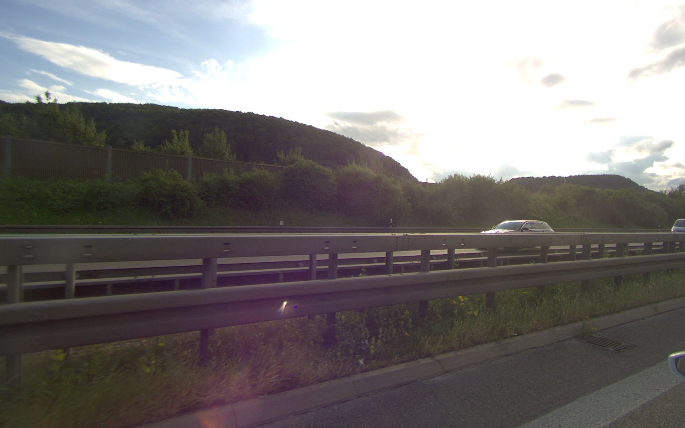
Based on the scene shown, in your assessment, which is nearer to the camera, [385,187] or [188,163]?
[188,163]

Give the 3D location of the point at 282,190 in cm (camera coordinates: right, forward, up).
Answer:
(-520, 2906, 210)

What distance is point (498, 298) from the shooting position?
5410 millimetres

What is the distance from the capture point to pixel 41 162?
21.8m

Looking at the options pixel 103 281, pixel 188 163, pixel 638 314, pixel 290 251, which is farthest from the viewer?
pixel 188 163

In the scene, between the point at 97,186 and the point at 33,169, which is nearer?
the point at 97,186

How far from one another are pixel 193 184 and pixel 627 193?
66284mm

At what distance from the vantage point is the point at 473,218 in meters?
36.9

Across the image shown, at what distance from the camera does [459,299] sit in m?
5.35

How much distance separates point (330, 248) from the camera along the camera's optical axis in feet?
11.9

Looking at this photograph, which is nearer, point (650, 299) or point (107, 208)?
point (650, 299)

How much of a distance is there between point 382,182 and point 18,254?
28.6 m

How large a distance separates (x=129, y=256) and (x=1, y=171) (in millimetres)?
24569

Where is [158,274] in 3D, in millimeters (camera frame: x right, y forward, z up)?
(-2154, 4048, -647)

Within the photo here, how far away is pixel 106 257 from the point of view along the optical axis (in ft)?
8.80

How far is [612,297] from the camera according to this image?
5799 mm

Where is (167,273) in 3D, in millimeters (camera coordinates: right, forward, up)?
(-2093, 4137, -647)

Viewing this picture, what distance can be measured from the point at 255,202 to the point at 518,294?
2214 centimetres

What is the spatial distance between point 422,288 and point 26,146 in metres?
27.2

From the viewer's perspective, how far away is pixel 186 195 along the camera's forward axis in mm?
21987

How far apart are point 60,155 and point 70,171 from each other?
3.32ft

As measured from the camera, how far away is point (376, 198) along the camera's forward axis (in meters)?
30.3

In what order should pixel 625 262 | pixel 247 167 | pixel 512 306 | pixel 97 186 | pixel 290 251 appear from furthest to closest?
1. pixel 247 167
2. pixel 97 186
3. pixel 625 262
4. pixel 512 306
5. pixel 290 251
